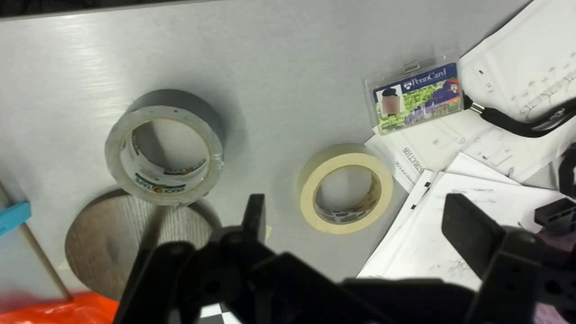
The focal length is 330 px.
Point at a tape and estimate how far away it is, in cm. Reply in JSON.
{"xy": [335, 222], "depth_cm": 39.7}
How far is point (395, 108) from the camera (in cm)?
35.5
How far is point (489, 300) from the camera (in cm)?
7.8
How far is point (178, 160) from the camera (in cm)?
35.4
